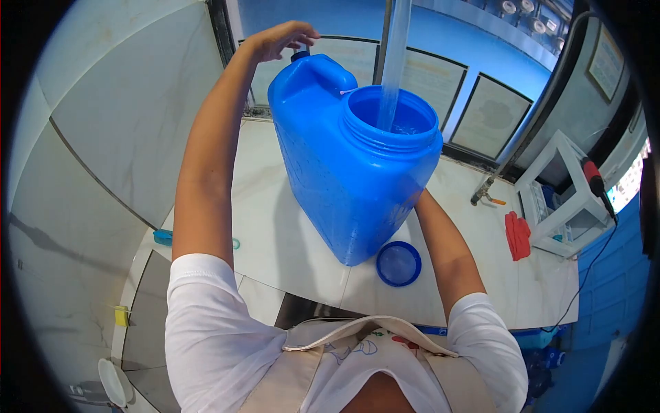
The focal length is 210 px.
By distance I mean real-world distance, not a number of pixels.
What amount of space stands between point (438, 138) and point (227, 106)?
0.873 feet

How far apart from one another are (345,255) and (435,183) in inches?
16.72

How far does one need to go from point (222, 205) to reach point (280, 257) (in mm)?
368

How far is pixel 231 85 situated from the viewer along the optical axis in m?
0.217

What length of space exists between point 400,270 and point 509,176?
697 millimetres

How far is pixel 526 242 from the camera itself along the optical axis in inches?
20.87

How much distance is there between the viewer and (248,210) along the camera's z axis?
2.027 ft

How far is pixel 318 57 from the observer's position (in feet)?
0.977

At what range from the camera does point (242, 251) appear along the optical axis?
556 mm

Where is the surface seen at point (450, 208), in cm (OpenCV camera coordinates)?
(38.9, 0.9, 63.8)

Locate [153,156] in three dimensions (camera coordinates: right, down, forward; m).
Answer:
(-0.593, -0.161, 0.486)

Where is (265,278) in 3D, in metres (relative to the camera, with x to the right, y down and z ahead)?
(-0.185, 0.191, 0.520)

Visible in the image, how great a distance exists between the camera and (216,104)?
208mm

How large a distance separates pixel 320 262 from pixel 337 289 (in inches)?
3.37

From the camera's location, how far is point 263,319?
18.37 inches

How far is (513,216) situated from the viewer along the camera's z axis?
600 millimetres

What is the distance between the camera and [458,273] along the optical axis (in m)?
0.274
